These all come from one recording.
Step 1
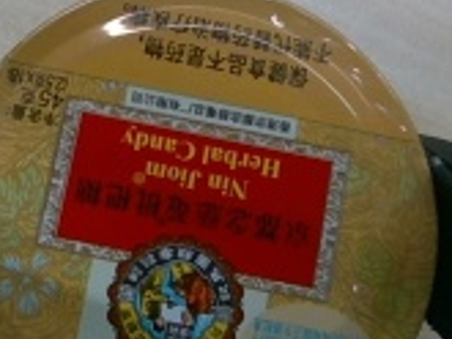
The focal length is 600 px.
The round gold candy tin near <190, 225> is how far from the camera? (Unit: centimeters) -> 7.0
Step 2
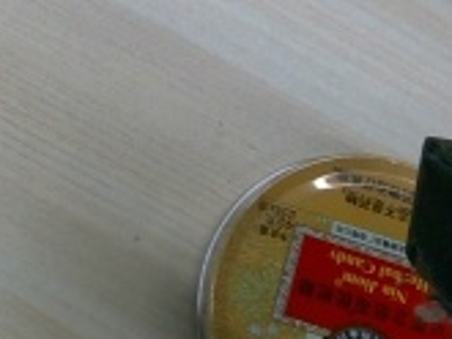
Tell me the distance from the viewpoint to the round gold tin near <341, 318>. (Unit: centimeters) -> 12.8
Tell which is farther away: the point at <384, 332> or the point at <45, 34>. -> point at <45, 34>
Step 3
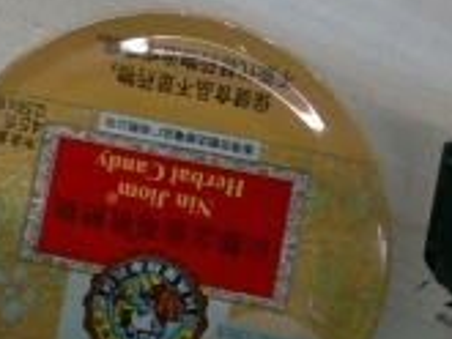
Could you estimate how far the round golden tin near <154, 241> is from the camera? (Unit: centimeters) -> 8.6
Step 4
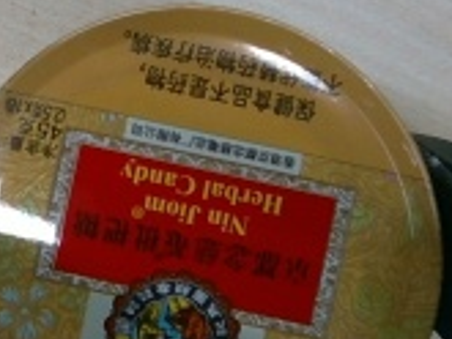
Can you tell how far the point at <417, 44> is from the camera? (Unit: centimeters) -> 11.5
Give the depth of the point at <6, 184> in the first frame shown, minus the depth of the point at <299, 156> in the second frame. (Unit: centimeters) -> -9.4
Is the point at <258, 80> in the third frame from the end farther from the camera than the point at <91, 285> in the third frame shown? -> Yes.
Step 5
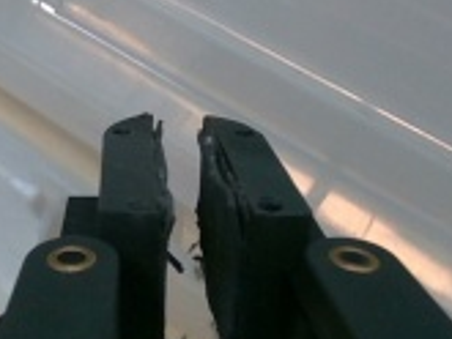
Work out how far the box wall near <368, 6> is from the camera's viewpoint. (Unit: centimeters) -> 33.4
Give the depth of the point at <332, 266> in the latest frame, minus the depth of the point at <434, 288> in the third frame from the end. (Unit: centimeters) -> -4.3
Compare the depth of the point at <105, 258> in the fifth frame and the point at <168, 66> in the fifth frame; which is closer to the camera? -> point at <105, 258> in the fifth frame
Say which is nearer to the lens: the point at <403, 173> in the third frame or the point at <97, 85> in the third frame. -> point at <97, 85> in the third frame
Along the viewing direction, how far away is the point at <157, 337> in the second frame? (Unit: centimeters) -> 14.6
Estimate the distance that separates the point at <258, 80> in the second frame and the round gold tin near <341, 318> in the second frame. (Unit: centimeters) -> 6.5
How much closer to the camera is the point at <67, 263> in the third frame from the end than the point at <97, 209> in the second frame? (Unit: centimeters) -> 6.4
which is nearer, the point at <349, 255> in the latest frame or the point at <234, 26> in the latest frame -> point at <349, 255> in the latest frame
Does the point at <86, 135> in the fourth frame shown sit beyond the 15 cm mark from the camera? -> No.
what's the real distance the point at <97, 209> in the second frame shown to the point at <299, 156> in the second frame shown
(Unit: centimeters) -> 5.4
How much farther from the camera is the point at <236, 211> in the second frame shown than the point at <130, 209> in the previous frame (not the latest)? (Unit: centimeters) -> 6.3
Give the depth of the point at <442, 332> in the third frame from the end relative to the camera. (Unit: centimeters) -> 12.1
